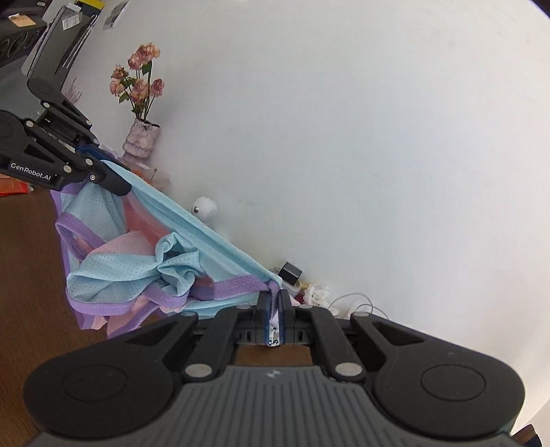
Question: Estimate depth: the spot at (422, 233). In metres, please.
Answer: 0.595

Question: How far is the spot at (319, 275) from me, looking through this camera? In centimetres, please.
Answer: 72.3

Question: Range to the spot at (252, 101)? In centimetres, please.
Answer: 78.6

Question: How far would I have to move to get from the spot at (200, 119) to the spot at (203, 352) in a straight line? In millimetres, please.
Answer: 981

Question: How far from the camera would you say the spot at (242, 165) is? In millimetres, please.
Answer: 813

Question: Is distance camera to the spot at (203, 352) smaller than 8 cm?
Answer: Yep.

